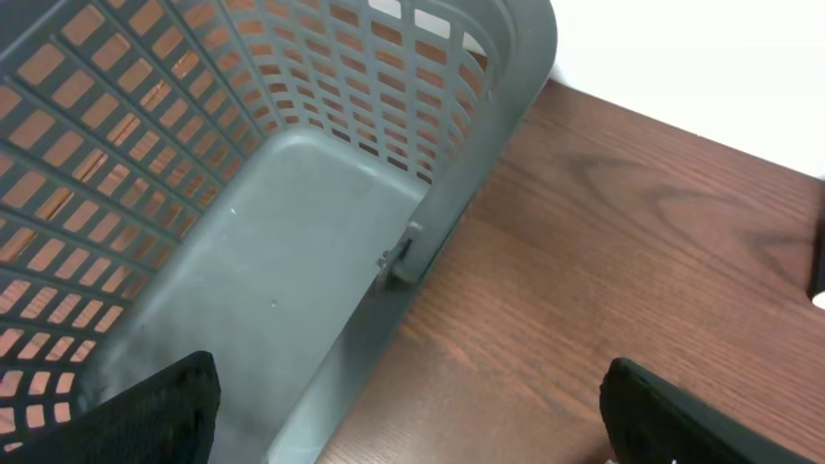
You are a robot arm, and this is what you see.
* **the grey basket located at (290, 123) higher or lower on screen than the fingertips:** higher
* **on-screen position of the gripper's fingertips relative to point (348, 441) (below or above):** above
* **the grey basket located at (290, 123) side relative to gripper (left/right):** left
